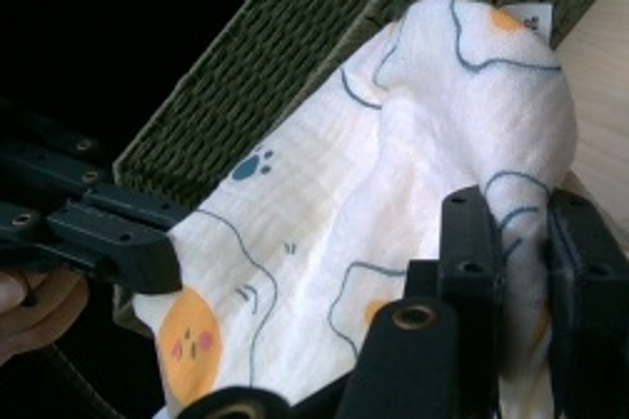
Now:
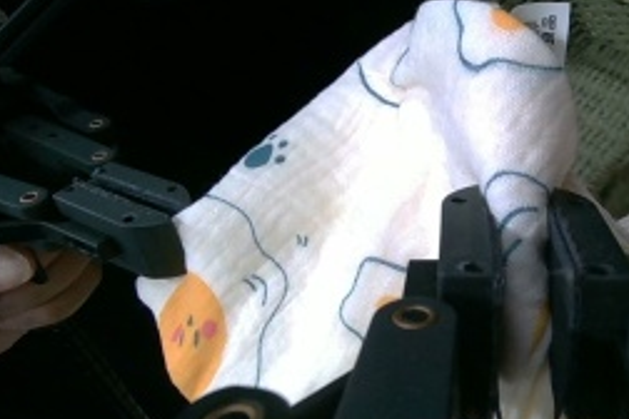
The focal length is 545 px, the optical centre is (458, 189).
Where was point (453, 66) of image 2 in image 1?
moved
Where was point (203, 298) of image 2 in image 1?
moved
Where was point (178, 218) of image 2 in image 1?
moved
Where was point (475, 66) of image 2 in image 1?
moved
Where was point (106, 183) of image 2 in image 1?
moved
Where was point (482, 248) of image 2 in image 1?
on the gripper
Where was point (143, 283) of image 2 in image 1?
moved
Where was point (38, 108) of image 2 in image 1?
moved
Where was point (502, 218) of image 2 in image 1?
moved
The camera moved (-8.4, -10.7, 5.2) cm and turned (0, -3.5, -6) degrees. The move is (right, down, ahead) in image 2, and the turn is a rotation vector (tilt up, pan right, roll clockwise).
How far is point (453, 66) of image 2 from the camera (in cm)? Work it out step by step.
In image 1: it moved, so can't triangulate
Depth by eye ≈ 13.4 cm
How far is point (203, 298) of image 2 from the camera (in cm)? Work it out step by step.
In image 1: it moved, so can't triangulate
Depth by eye ≈ 16.8 cm
